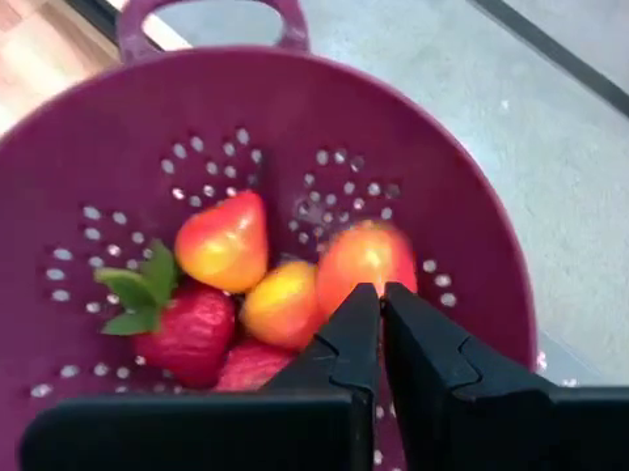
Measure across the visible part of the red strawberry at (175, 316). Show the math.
Actual size ≈ 4.7 cm
Edges: (104, 268), (225, 351)
Size in the image = √((225 - 104)² + (351 - 268)²) = 147 px
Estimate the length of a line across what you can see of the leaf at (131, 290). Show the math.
Actual size ≈ 1.8 cm
Edges: (108, 268), (149, 307)
Size in the image = √((149 - 108)² + (307 - 268)²) = 57 px
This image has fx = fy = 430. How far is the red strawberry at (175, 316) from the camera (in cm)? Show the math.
Depth = focal length × actual size / size in the image = 430 × 4.7 / 147 = 13.7 cm
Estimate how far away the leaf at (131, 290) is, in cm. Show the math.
Depth = focal length × actual size / size in the image = 430 × 1.8 / 57 = 13.6 cm
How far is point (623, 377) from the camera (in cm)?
115.0
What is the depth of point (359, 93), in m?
0.12
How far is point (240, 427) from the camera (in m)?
0.04
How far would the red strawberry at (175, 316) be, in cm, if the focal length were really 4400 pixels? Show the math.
Depth = focal length × actual size / size in the image = 4400 × 4.7 / 147 = 140.7 cm
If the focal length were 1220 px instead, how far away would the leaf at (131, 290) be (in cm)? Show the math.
Depth = focal length × actual size / size in the image = 1220 × 1.8 / 57 = 38.5 cm
